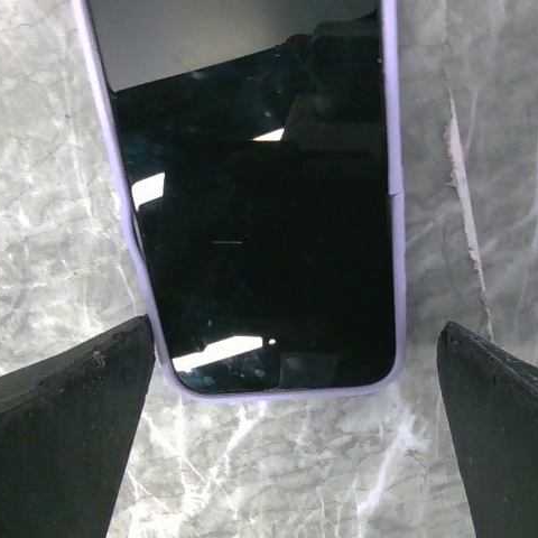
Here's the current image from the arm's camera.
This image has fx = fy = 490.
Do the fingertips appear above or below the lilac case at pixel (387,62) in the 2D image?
below

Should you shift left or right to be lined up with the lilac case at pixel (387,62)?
right

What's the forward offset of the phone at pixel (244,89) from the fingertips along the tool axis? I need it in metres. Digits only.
0.031

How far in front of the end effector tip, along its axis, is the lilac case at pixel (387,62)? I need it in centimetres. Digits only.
3.4

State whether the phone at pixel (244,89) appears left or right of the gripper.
left

